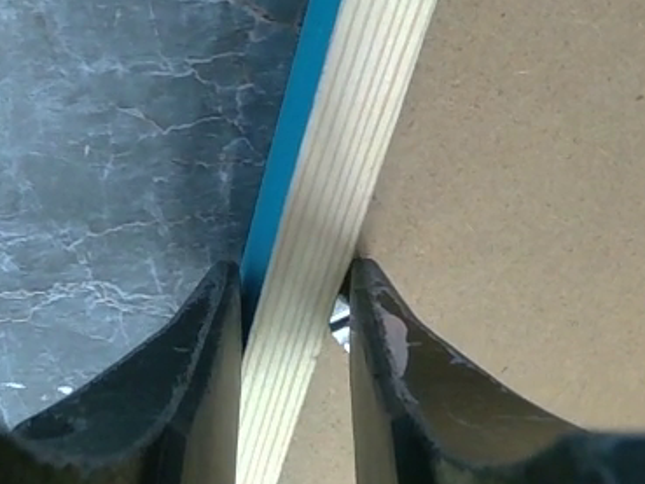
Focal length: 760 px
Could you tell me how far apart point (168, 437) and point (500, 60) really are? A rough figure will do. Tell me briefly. Straight-line distance, point (168, 437) to point (500, 60): 10 centimeters.
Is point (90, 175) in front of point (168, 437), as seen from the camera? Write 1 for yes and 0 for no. 0
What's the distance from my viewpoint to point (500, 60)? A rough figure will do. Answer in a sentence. The depth at point (500, 60) is 14 centimeters.
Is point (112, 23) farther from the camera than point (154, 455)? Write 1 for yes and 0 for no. 1
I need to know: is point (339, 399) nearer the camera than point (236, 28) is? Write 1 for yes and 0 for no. 0
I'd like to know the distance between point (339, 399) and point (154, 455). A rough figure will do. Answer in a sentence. The actual distance between point (339, 399) and point (154, 455) is close to 12 centimeters.
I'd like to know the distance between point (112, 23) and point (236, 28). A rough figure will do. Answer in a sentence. The distance from point (112, 23) to point (236, 28) is 2 centimeters.
